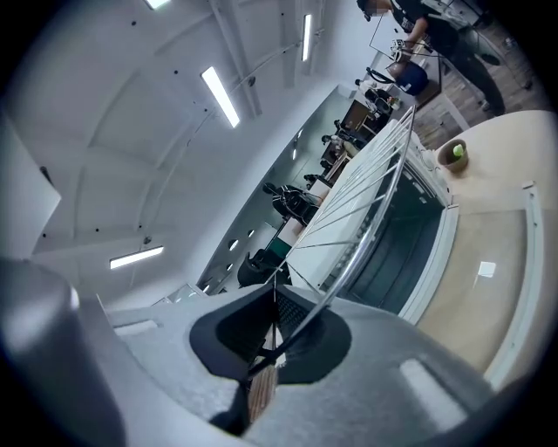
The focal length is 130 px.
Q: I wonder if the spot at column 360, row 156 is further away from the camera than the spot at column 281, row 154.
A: No
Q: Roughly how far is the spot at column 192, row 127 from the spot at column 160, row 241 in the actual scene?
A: Roughly 3.10 m in a straight line.
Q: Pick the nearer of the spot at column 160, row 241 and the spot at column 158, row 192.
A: It's the spot at column 158, row 192.
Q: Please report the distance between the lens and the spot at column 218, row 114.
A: Roughly 2.36 m.
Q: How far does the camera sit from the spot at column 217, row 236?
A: Somewhere near 3.45 m.
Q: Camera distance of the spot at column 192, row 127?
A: The camera is 2.14 m from the spot at column 192, row 127.
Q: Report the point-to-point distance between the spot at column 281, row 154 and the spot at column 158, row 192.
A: It's about 3.20 m.
